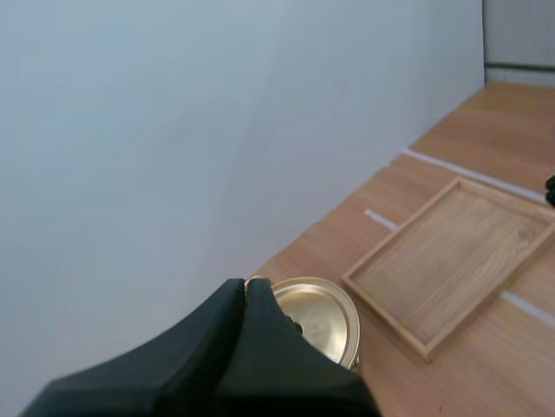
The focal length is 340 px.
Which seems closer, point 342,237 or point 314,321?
point 314,321

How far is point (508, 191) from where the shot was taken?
1.702 ft

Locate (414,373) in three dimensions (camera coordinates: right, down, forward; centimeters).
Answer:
(15.5, 19.7, 39.6)

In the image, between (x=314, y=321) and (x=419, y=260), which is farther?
(x=419, y=260)

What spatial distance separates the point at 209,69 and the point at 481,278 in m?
0.442

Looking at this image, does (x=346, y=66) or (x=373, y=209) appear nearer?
(x=346, y=66)

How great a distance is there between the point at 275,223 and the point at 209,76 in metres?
0.268

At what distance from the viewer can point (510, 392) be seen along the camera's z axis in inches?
13.74

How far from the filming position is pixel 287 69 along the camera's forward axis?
48.1 centimetres

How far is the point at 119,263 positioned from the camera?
477 mm

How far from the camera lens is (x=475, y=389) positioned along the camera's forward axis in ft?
1.189

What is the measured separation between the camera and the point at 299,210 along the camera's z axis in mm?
609

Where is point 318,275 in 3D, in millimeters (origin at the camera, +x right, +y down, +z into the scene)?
(57, 112, 555)

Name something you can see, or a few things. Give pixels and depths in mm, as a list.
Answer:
- pot [320,321]: 412 mm

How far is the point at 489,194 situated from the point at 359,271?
23.0 centimetres

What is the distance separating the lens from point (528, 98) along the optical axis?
64.6 centimetres

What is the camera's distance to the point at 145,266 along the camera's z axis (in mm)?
500

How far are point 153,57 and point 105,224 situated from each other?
22.0cm
